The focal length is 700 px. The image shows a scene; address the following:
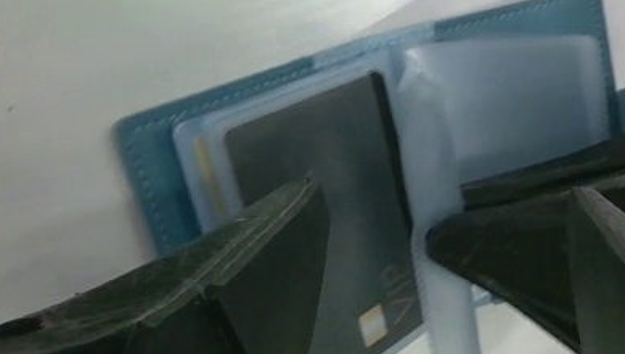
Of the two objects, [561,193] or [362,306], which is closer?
[561,193]

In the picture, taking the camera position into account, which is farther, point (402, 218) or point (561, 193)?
point (402, 218)

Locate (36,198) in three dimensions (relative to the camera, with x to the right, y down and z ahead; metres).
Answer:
(-0.061, 0.004, 0.175)

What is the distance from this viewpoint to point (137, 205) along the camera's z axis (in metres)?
0.188

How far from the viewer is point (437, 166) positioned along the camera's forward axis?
19.8cm

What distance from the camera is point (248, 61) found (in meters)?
0.198

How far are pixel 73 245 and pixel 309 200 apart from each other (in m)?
0.070

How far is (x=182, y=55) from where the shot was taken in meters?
0.188

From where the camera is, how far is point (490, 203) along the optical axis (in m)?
0.194

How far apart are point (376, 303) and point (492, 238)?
0.054 m

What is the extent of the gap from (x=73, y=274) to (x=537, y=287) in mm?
115

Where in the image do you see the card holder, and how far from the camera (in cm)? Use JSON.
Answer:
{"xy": [498, 105], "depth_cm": 20.8}

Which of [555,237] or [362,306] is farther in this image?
[362,306]

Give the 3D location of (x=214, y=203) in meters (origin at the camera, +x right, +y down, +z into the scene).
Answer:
(-0.025, 0.007, 0.195)

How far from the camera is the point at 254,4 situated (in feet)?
0.645

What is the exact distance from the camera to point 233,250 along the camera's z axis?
109mm

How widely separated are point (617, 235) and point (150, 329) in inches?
2.66

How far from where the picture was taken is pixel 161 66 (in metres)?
0.186
